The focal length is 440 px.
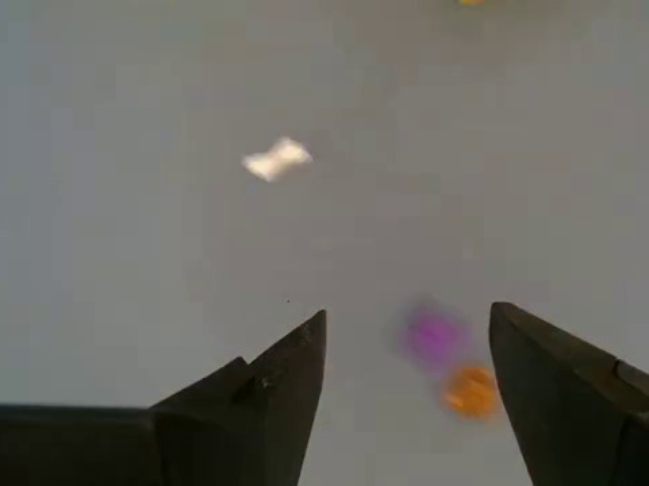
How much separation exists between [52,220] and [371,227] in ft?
0.486

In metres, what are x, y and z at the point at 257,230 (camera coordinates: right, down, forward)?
(-0.031, -0.006, 0.210)

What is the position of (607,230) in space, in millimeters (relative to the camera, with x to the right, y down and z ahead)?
(143, -6, 209)

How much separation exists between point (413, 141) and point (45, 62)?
0.180 metres

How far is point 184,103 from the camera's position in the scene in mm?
216

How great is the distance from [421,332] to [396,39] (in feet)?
0.479

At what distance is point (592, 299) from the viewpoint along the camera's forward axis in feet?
0.676

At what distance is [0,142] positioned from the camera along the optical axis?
21.5cm

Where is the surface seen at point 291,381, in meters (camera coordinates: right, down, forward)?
(-0.005, 0.022, 0.070)

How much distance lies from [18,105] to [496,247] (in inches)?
9.37

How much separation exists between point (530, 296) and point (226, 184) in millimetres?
157

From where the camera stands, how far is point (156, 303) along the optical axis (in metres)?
0.207

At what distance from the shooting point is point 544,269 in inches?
8.16

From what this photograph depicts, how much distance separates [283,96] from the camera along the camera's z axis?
0.216 metres

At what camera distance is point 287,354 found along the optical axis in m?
0.075

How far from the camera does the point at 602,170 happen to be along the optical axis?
0.211m

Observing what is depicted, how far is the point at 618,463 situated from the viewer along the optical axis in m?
0.057

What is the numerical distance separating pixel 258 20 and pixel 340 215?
4.14 inches
